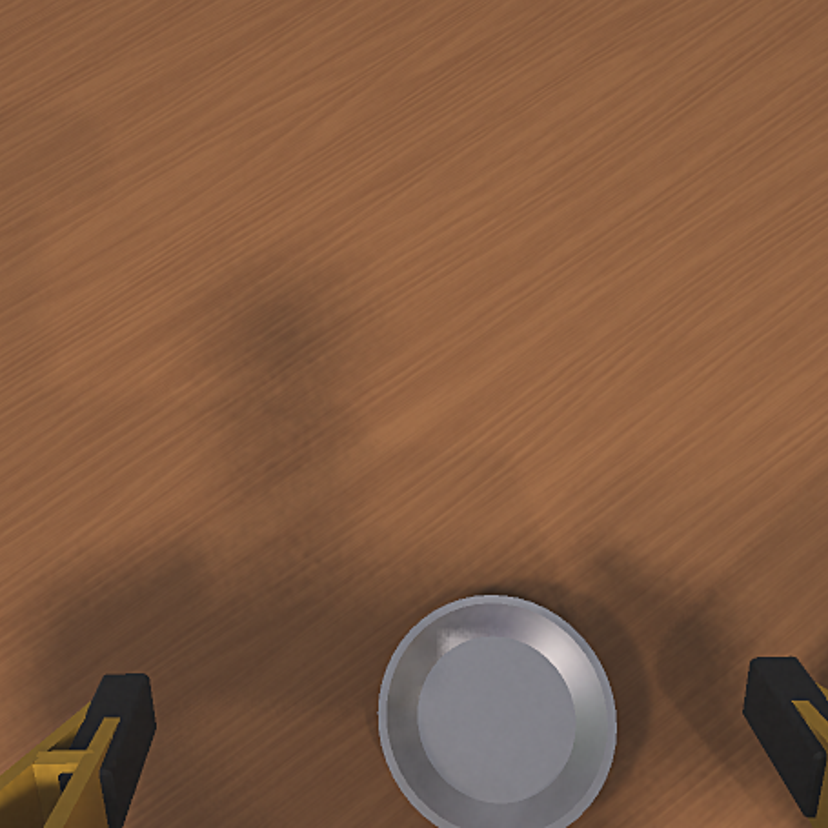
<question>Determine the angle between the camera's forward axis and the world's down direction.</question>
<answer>~27 deg</answer>
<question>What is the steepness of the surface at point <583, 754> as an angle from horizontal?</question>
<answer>~42 deg</answer>
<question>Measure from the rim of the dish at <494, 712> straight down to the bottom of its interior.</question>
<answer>~0.006 m</answer>
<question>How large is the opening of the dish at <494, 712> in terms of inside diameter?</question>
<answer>~0.047 m</answer>
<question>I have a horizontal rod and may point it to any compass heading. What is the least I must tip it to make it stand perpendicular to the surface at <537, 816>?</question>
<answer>~47 deg</answer>
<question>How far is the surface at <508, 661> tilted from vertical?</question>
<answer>~90 deg</answer>
